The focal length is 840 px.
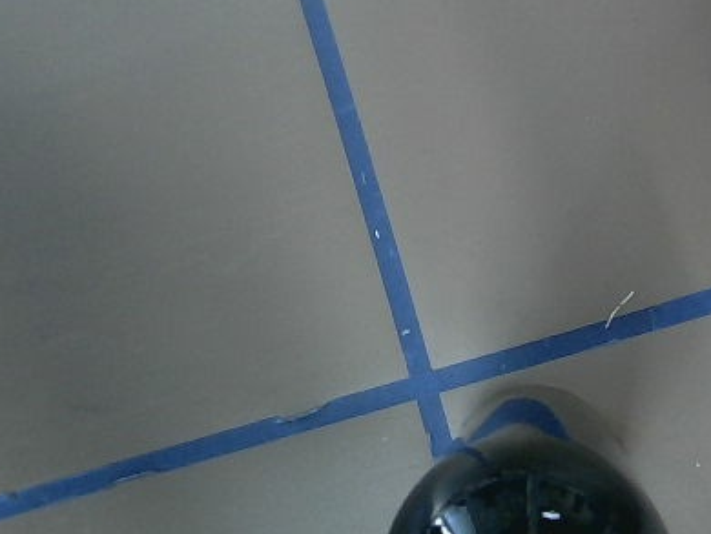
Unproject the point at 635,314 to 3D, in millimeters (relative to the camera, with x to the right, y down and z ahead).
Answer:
(115, 19, 337)

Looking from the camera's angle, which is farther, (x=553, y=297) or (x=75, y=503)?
(x=75, y=503)

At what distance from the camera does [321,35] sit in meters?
0.367

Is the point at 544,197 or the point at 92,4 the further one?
the point at 92,4

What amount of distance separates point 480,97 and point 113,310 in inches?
7.25

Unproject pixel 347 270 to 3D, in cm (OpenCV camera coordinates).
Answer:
(-0.3, 0.2, 36.2)

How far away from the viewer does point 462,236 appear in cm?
35.2

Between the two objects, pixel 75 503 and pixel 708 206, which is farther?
pixel 75 503

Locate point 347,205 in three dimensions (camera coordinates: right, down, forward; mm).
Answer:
(-3, -26, 363)

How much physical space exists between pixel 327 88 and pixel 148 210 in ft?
0.311

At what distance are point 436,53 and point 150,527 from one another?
0.785 ft

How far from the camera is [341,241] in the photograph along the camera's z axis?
1.190 ft

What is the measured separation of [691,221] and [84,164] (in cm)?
26.2

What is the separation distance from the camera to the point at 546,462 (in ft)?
0.651

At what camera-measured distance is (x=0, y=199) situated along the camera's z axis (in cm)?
39.5

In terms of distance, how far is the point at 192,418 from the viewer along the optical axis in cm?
37.4

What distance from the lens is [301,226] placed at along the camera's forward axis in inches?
14.43

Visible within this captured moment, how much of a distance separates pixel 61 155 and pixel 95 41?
0.173 feet

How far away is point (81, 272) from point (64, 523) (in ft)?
0.365

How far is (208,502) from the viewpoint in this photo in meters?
0.372

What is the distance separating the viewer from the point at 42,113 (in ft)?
1.286
